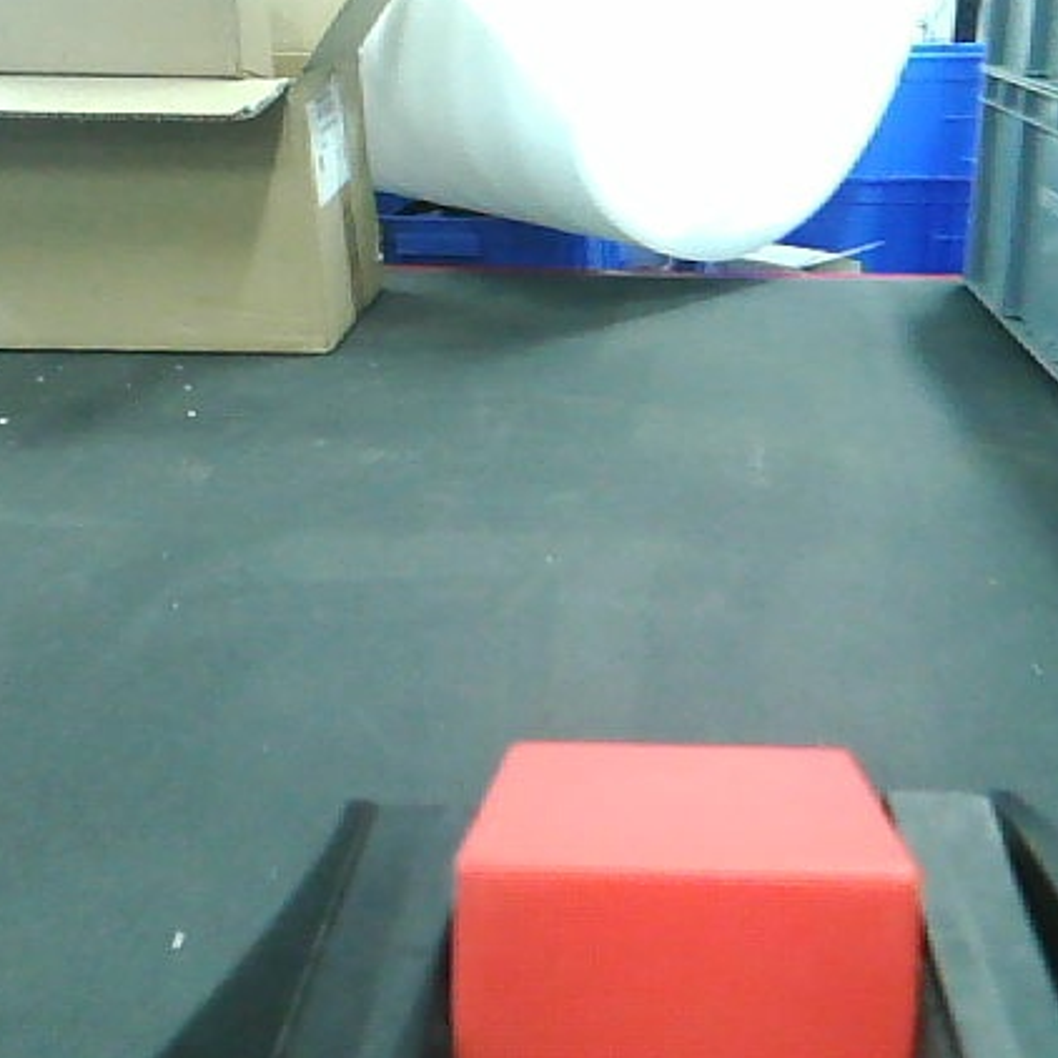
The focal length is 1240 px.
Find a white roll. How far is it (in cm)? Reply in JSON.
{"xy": [640, 109], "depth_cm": 116.2}
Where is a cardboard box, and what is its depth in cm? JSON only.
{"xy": [99, 219], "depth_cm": 111.5}
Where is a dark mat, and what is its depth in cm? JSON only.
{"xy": [668, 535], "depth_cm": 80.4}
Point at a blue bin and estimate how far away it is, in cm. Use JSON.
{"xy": [901, 146], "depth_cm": 159.2}
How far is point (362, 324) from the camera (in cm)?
125.5
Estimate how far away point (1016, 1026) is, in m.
0.081
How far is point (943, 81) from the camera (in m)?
1.554
